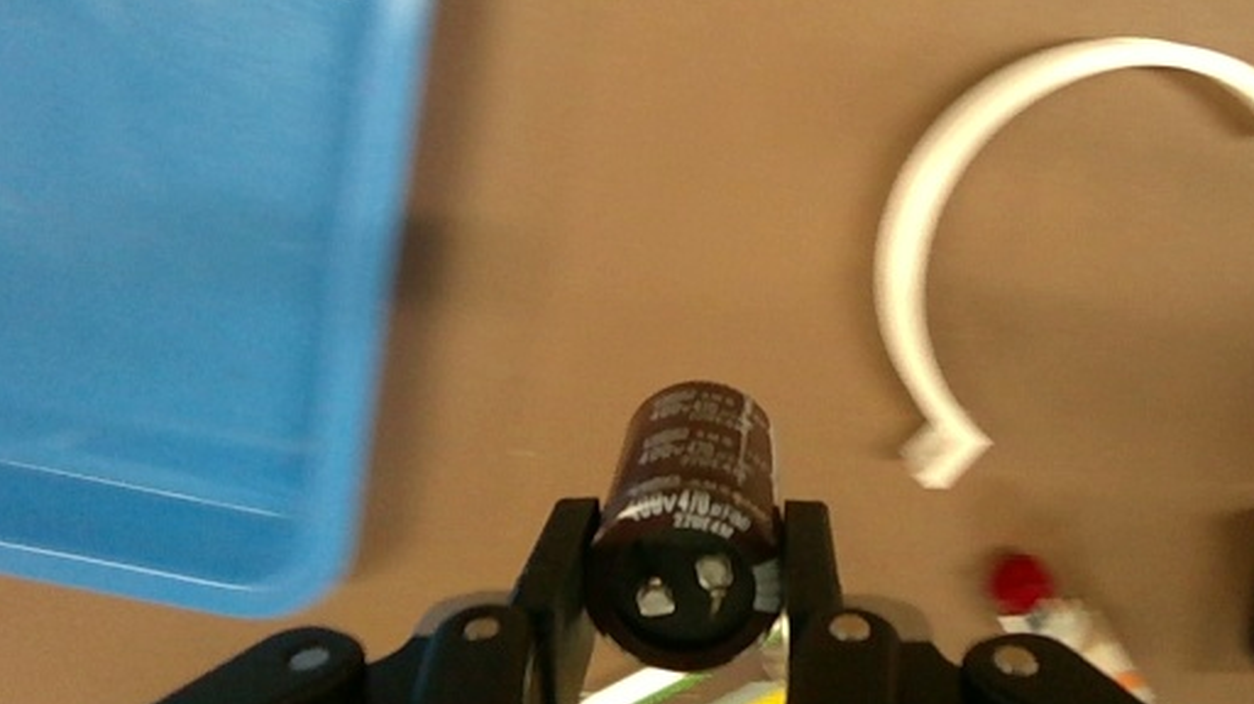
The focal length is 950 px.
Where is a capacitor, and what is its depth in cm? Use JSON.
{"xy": [685, 512], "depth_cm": 13.9}
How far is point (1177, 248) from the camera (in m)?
0.345
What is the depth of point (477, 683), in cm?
10.6
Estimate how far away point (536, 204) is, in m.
0.335
